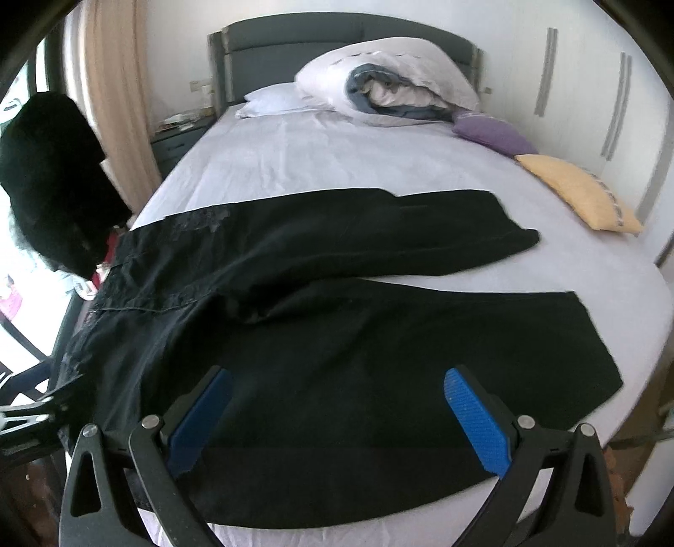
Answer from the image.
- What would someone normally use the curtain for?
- It is normally used to cover a window, blocking light and giving privacy.
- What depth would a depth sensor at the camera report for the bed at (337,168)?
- ~0.362 metres.
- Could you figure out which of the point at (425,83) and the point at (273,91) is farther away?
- The point at (273,91).
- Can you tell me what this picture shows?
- It shows a bedroom where a pair of black pants is spread out on a white-sheeted bed, with robot grippers in the foreground and bedding near the headboard.
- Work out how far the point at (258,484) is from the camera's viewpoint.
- ~0.113 metres.
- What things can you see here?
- I can see black pants, a bed, pillows, a rolled-up quilt, a bedside table, a curtain, white cabinets and gripper fingers with blue pads.
